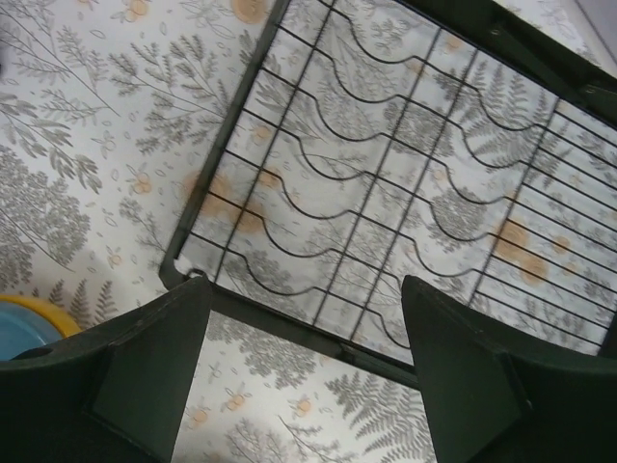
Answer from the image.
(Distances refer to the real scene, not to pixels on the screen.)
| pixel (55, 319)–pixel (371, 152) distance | 28 cm |
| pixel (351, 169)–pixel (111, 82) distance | 21 cm |
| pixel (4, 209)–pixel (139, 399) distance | 30 cm |
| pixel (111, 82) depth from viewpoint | 30 cm |
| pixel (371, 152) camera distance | 34 cm |
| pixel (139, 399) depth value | 9 cm |
